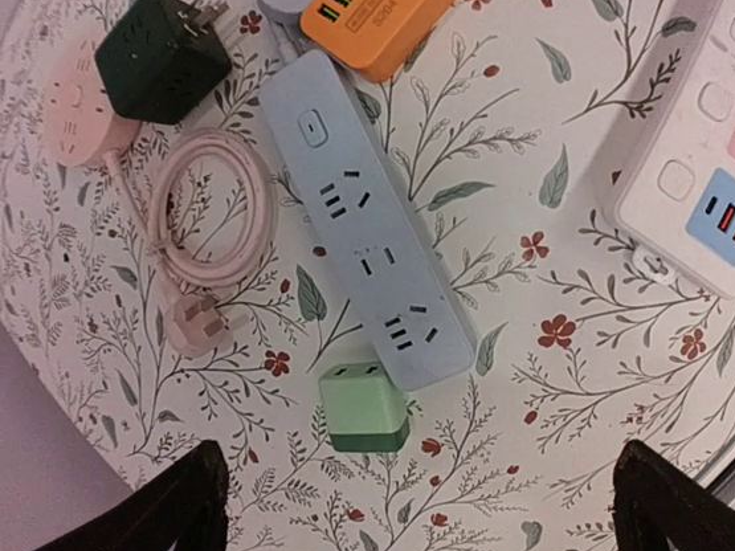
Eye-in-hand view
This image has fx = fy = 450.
Would it be false to say the dark green cube adapter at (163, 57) is to the left of the grey power strip from the camera's view?
No

If the photo is revealed on screen with an upward wipe, which of the grey power strip or the dark green cube adapter shows up first?
The grey power strip

To widen the gap between the dark green cube adapter and the grey power strip, which way in the picture should the dark green cube adapter be slid, left or right?
Left

